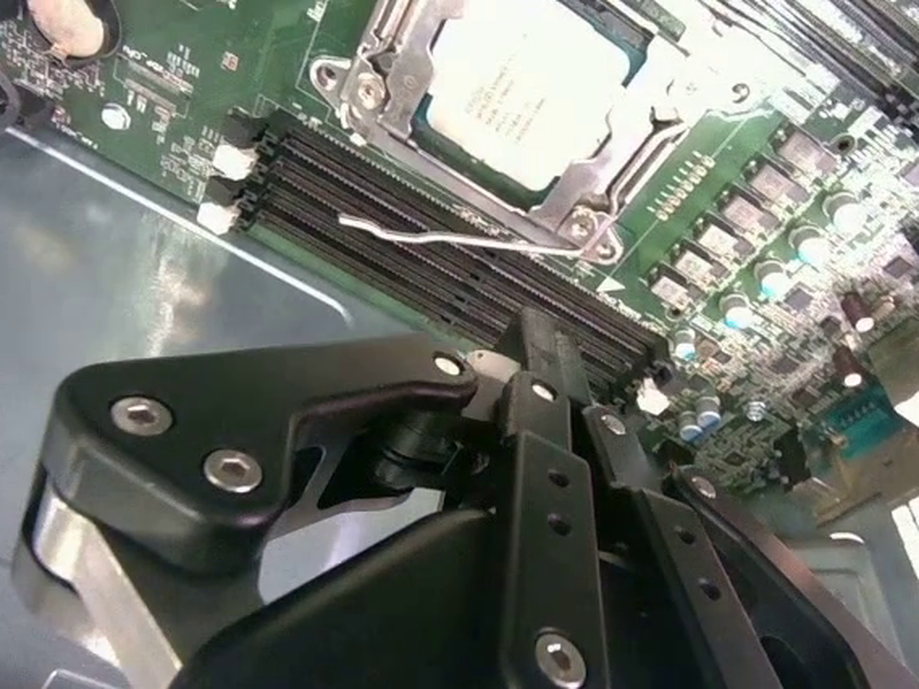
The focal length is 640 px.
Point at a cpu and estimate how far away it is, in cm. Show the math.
Position in the image: (519, 91)
Endpoints: (444, 30), (593, 148)
Size in pixels = sqrt((593 - 444)^2 + (148 - 30)^2) = 190 px
Actual size: about 4.8 cm
Depth = focal length * actual size / size in pixels = 640 * 4.8 / 190 = 16.2 cm
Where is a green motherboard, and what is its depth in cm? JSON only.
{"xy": [753, 207], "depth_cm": 17.5}
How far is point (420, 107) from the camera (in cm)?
17.1
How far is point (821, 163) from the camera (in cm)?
17.0
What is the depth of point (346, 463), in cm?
10.7
